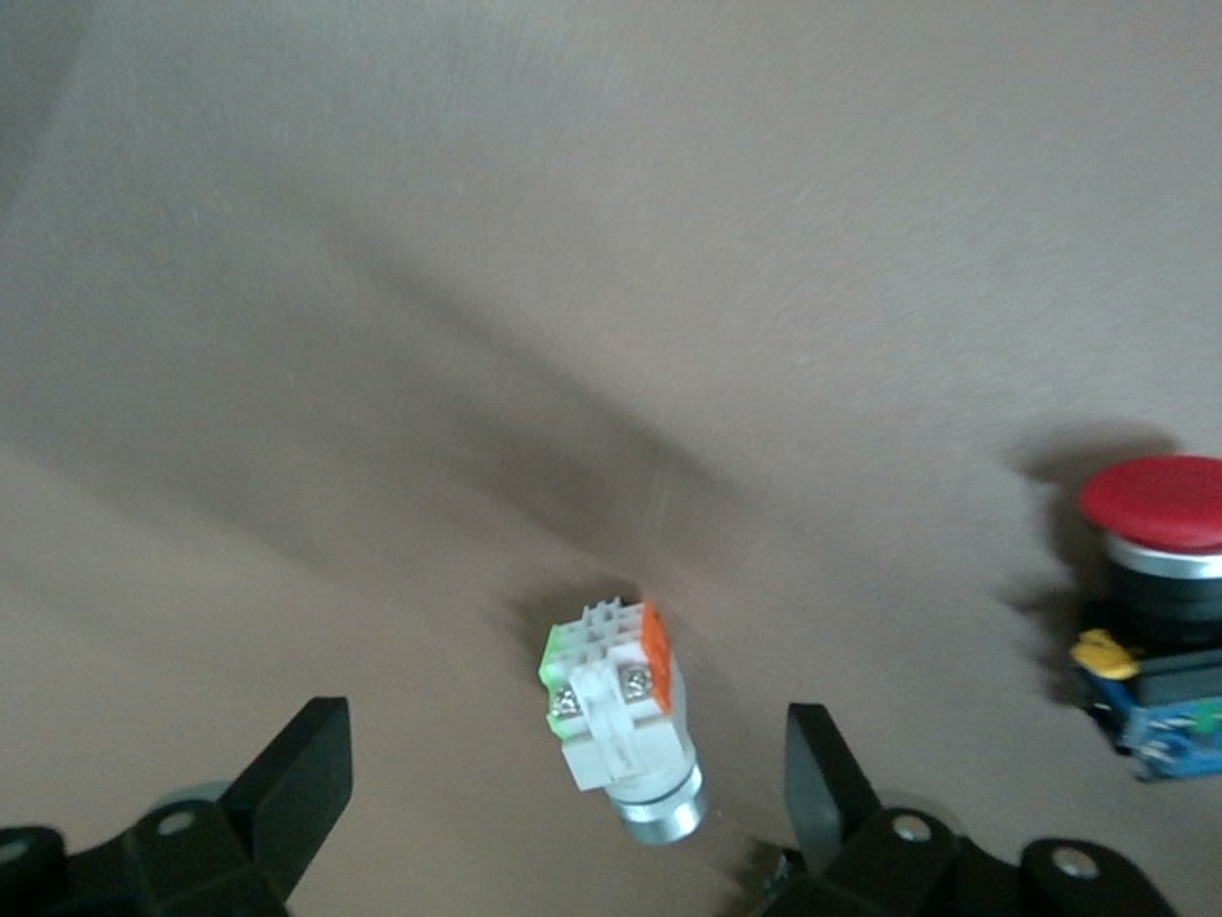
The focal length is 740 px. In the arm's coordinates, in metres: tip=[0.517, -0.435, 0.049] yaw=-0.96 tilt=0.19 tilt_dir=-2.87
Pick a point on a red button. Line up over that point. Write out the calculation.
Red button: at (1163, 583)
Spot straight below the gripper: (580, 694)
Gap right in the image: about 0.139 m
Gap up in the image: about 0.029 m
Image right, in the arm's axes = (cos(yaw), sin(yaw)) = (cos(-0.96), sin(-0.96)) = (0.574, -0.819)
Image up, in the arm's axes = (-sin(yaw), cos(yaw)) = (0.819, 0.574)
Move = gap right * image right + gap up * image up = 0.139 * (0.574, -0.819) + 0.029 * (0.819, 0.574) = (0.104, -0.097) m
New position = tip + move = (0.517, -0.435) + (0.104, -0.097) = (0.621, -0.532) m
Distance to move = sqrt(0.104^2 + (-0.097)^2) = 0.142 m
Lined up already (within 0.02 m)? 0.142 >= 0.02, so no
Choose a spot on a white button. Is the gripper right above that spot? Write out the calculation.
White button: at (621, 717)
Spot straight below the gripper: (580, 694)
Gap right in the image: about 0.010 m
Gap up in the image: about -0.006 m
Image right, in the arm's axes = (cos(yaw), sin(yaw)) = (cos(-0.96), sin(-0.96)) = (0.574, -0.819)
Image up, in the arm's axes = (-sin(yaw), cos(yaw)) = (0.819, 0.574)
Move = gap right * image right + gap up * image up = 0.010 * (0.574, -0.819) + (-0.006) * (0.819, 0.574) = (0.001, -0.012) m
New position = tip + move = (0.517, -0.435) + (0.001, -0.012) = (0.518, -0.447) m
Distance to move = sqrt(0.001^2 + (-0.012)^2) = 0.012 m
Lined up (within 0.02 m)? 0.012 < 0.02, so yes
